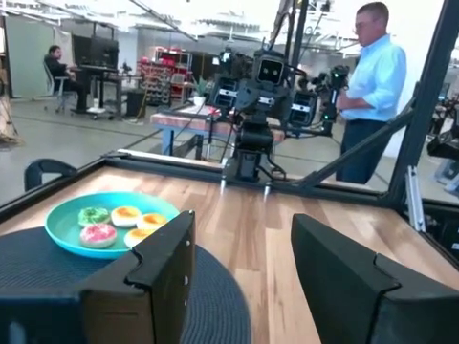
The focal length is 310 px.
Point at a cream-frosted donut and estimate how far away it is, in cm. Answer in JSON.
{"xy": [125, 214], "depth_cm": 51.6}
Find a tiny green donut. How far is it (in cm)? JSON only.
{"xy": [93, 215], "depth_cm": 49.8}
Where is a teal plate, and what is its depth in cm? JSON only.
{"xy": [63, 228], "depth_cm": 47.6}
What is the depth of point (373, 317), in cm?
6.3
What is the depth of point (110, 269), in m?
0.065
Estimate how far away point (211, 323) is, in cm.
33.8
